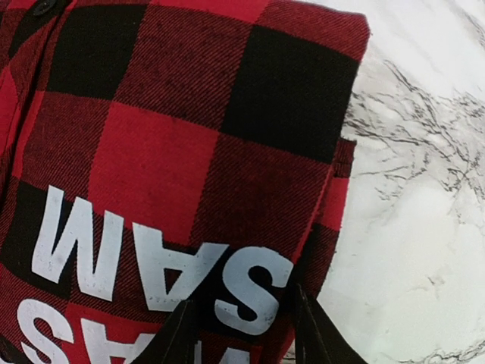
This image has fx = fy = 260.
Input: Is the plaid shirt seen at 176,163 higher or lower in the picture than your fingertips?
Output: Higher.
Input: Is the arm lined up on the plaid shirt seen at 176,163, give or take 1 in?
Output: No.
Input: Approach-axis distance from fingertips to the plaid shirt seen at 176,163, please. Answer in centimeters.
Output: Approx. 2.8 cm.
